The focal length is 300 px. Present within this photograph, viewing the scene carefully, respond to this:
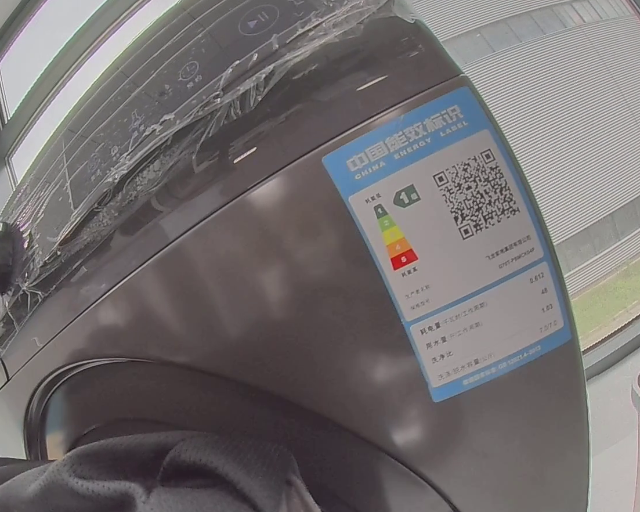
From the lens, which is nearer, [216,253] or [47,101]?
[216,253]

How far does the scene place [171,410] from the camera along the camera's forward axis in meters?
0.150

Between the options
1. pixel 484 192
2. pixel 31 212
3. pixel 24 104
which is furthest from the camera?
pixel 24 104

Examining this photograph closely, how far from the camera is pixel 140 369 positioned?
0.489ft

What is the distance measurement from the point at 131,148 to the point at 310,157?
8.5 cm

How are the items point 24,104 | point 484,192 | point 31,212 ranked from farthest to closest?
point 24,104 → point 31,212 → point 484,192

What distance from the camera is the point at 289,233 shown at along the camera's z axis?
126mm

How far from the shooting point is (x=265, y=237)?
0.416 feet

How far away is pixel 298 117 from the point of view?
0.406ft

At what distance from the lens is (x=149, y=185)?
12.8cm

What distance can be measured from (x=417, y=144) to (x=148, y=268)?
0.438ft

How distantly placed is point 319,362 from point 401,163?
0.292ft

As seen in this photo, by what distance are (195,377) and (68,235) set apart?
0.109 m

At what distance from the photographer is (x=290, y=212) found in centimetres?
12.5

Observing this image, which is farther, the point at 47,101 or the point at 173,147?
the point at 47,101

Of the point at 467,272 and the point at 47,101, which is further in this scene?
the point at 47,101

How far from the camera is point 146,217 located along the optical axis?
0.132 metres

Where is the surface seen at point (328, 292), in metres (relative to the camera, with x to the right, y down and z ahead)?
(0.003, 0.015, 0.125)

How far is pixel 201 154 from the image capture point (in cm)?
12.6

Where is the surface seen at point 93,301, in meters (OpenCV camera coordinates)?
(-0.129, 0.022, 0.141)

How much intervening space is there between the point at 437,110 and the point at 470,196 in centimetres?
3.7

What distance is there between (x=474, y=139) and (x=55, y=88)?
1713 mm

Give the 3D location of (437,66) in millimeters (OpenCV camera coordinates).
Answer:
(51, -81, 119)
